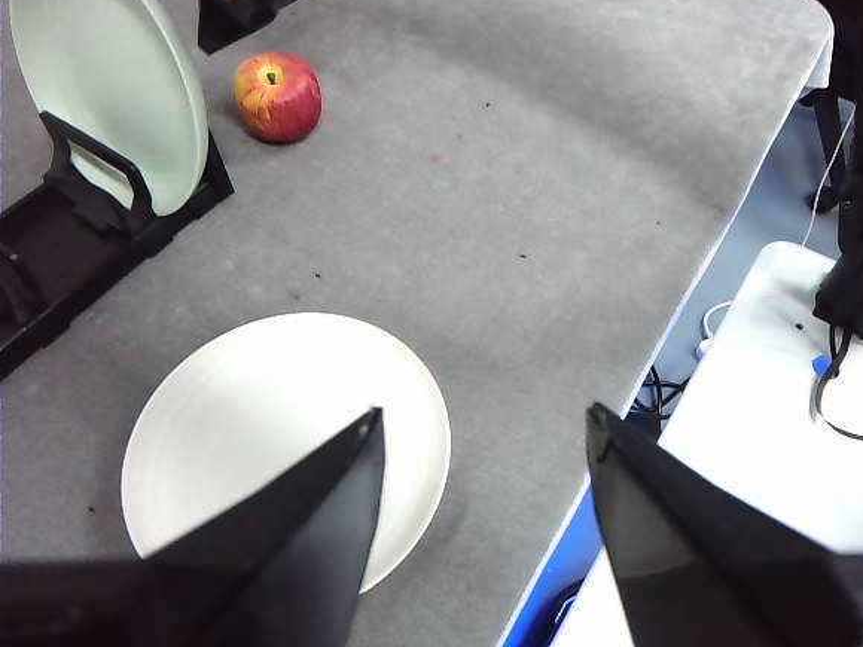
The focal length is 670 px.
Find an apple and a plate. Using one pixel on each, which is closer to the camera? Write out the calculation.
Apple: at (276, 85), depth ~ 56.7 cm
Plate: at (100, 52), depth ~ 51.3 cm
Compare the depths: 51.3 < 56.7
Answer: plate
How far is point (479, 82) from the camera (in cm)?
67.4
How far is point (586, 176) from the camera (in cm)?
61.0
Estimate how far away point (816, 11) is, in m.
0.772
